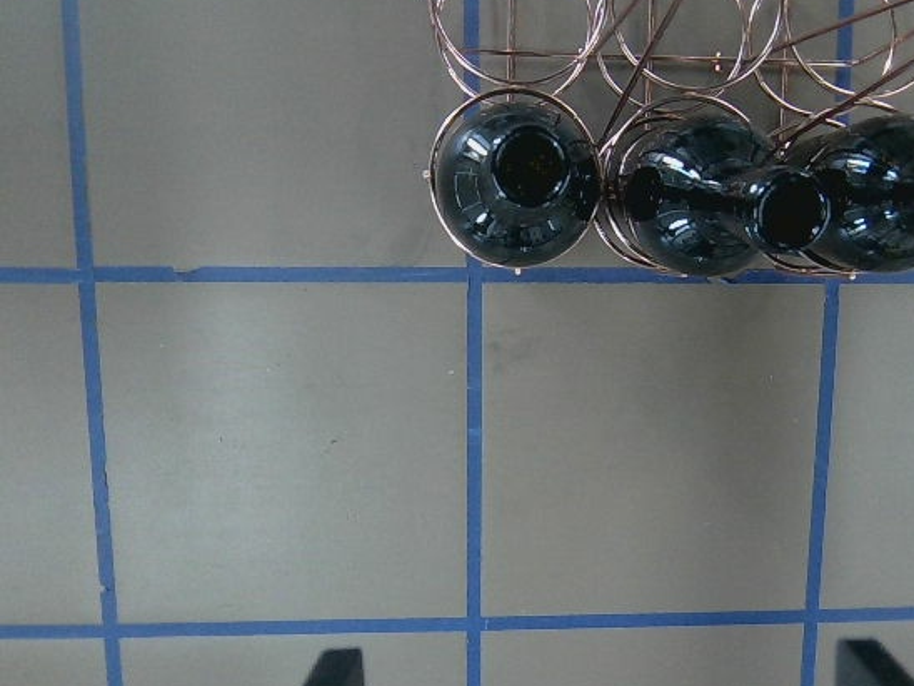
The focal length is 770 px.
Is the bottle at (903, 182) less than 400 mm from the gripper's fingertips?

Yes.

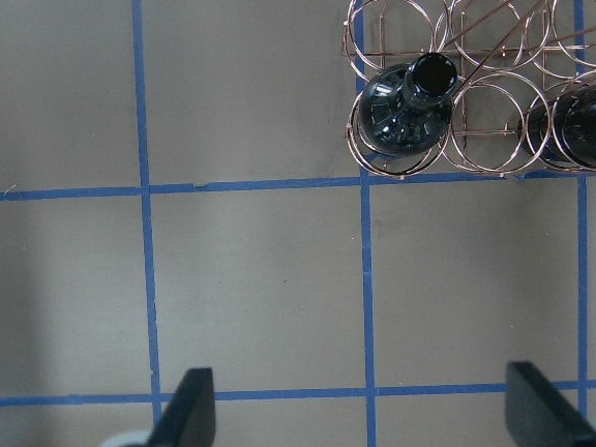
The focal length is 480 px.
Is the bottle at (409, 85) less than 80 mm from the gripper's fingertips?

No.

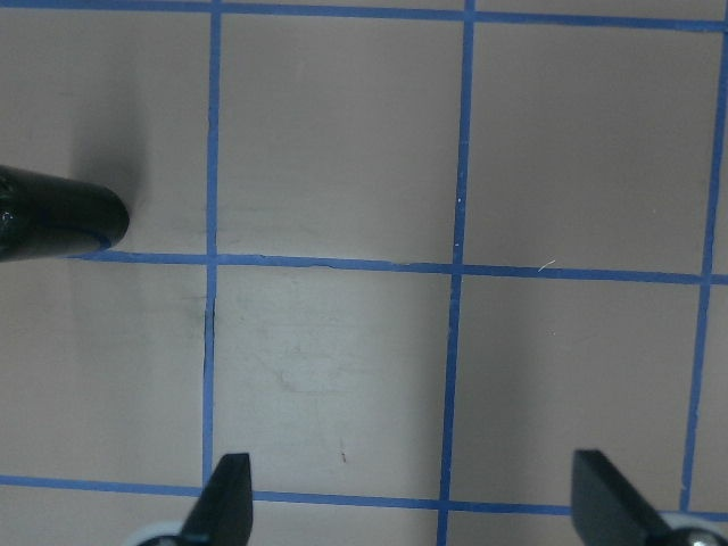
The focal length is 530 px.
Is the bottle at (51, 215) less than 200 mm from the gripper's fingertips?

No.

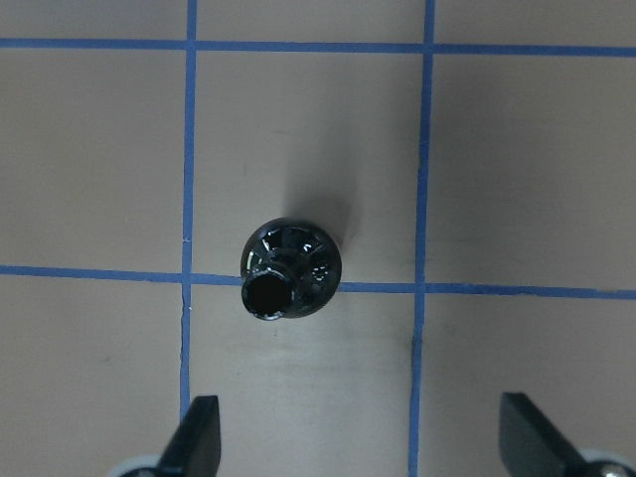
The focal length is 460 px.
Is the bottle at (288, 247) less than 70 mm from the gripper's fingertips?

No.

